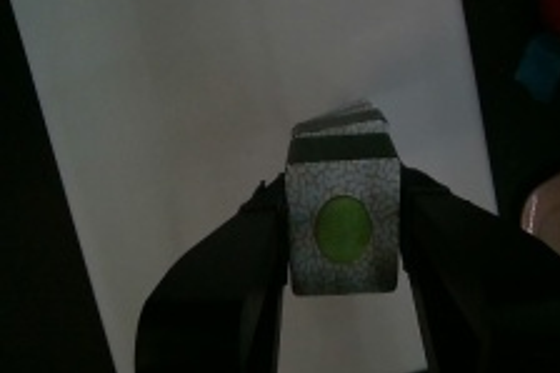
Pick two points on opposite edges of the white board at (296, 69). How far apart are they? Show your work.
True span ≈ 28.8 cm
Edges: (45, 114), (466, 40)
Span in pixels = √((466 - 45)² + (114 - 40)²) = 427 px
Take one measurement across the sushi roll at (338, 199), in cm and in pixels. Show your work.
True span ≈ 3.3 cm
Edges: (288, 199), (398, 199)
Span in pixels = 398 - 288 = 110 px
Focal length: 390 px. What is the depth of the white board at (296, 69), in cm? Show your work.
Depth = focal length · true span / span in pixels = 390 · 28.8 / 427 = 26.3 cm
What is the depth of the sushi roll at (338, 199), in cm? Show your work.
Depth = focal length · true span / span in pixels = 390 · 3.3 / 110 = 11.7 cm
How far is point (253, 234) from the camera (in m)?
0.098
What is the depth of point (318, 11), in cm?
25.0
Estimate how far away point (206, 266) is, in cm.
8.5
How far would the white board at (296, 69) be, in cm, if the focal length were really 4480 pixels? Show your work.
Depth = focal length · true span / span in pixels = 4480 · 28.8 / 427 = 302.2 cm
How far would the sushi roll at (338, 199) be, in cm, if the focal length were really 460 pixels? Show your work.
Depth = focal length · true span / span in pixels = 460 · 3.3 / 110 = 13.8 cm
